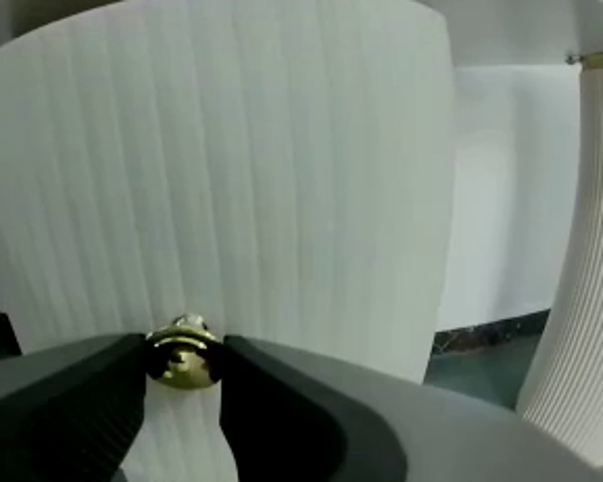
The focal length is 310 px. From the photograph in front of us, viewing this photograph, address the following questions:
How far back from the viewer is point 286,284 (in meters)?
0.116

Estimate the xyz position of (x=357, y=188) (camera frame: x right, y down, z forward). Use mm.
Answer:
(21, -18, 117)

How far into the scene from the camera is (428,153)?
13.2 cm

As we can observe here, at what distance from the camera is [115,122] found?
78 mm

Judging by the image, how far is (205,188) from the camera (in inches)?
3.71

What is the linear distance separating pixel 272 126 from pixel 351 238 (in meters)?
0.052

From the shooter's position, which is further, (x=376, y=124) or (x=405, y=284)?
(x=405, y=284)

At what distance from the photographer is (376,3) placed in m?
0.100

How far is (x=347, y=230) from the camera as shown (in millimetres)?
121

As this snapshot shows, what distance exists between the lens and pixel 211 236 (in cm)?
10.0

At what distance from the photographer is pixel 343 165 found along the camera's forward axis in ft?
0.365

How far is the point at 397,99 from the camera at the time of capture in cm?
11.5

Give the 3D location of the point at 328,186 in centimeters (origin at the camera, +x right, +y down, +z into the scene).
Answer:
(1.0, -1.8, 11.1)

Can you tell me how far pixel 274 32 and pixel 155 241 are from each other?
0.255ft

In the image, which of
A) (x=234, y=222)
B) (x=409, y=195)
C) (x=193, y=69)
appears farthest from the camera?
(x=409, y=195)

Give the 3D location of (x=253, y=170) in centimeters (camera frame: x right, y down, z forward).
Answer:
(-1.4, -2.2, 9.8)

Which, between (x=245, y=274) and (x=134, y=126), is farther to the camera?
(x=245, y=274)

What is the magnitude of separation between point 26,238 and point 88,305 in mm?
35

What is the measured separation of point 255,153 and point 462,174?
731 mm

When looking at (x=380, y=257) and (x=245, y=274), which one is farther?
(x=380, y=257)

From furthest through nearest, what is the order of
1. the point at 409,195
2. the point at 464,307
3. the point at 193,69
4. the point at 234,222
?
the point at 464,307 → the point at 409,195 → the point at 234,222 → the point at 193,69

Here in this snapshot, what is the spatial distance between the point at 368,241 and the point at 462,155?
0.683 meters
